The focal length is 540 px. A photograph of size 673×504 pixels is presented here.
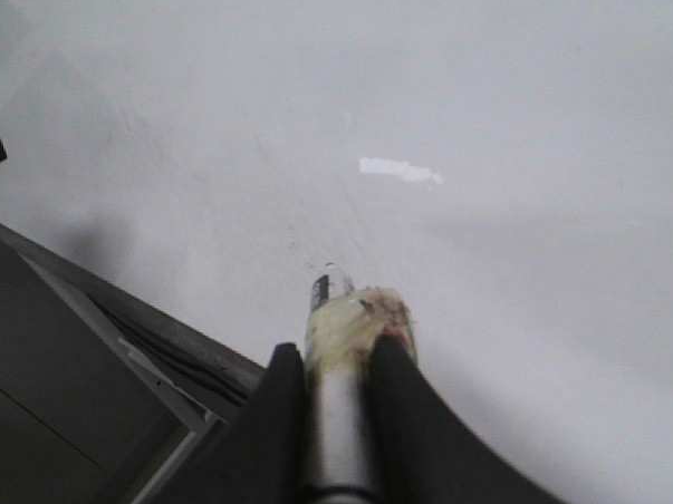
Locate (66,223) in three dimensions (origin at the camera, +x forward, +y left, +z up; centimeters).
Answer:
(53.7, 26.4, 2.8)

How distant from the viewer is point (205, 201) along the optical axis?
1.288 feet

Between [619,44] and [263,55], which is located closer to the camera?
[619,44]

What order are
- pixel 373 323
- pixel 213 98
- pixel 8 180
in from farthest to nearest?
pixel 8 180, pixel 213 98, pixel 373 323

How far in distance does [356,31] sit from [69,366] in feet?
3.380

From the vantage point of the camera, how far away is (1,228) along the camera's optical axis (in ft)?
2.119

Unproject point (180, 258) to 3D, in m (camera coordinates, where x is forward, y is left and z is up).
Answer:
(0.420, 0.120, -0.005)

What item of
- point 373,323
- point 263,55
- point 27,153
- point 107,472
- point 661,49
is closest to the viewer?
point 373,323

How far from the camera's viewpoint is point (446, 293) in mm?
272

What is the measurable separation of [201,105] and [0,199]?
393 millimetres

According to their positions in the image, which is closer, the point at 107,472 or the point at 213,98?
the point at 213,98

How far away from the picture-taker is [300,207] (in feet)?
1.087

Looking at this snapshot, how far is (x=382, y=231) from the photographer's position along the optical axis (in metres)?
0.294

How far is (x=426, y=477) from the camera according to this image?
0.068 metres

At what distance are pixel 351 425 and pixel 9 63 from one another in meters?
0.655

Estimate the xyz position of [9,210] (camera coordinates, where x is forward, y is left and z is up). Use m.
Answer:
(0.626, 0.372, 0.048)

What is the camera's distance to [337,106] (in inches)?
12.02

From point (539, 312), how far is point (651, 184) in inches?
2.72

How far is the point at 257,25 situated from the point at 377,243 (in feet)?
0.532

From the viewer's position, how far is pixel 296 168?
13.03 inches

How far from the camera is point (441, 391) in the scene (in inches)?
11.02

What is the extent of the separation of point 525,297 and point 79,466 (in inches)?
48.54

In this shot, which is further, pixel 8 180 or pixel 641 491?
pixel 8 180
